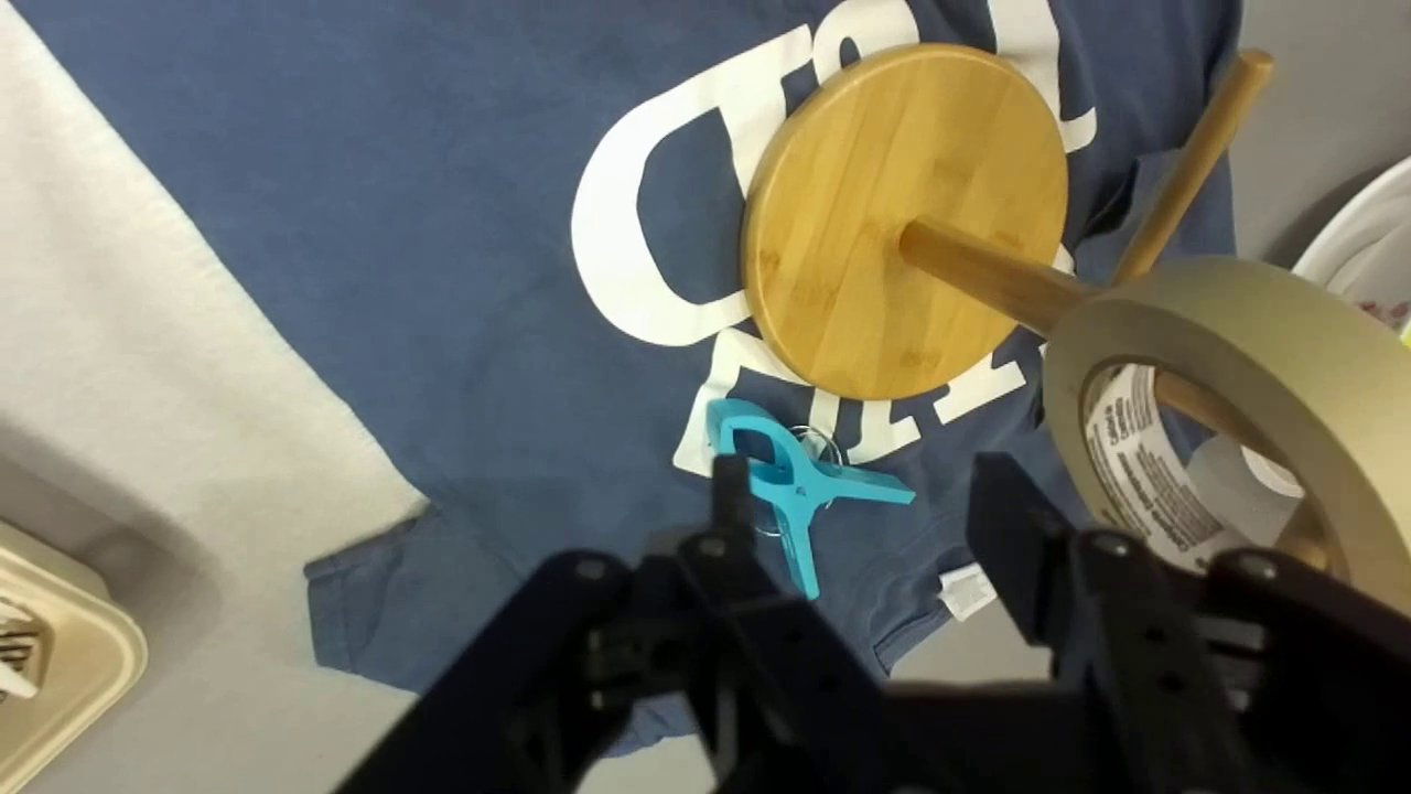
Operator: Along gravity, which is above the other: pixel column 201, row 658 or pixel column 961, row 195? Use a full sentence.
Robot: The one that's higher is pixel column 961, row 195.
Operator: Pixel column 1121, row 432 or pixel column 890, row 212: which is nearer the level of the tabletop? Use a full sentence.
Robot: The one that's lower is pixel column 890, row 212.
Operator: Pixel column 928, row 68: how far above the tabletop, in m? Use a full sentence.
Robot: Pixel column 928, row 68 is 0.025 m above the tabletop.
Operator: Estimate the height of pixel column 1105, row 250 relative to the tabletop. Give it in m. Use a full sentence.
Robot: Relative to the tabletop, the height of pixel column 1105, row 250 is 0.015 m.
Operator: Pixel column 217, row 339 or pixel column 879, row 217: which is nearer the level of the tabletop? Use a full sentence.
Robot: Of pixel column 217, row 339 and pixel column 879, row 217, pixel column 217, row 339 is lower.
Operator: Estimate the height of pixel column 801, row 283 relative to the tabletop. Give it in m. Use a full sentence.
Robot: Relative to the tabletop, the height of pixel column 801, row 283 is 0.022 m.
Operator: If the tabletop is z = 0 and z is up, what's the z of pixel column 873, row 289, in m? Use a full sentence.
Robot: Pixel column 873, row 289 is 0.021 m above the tabletop.
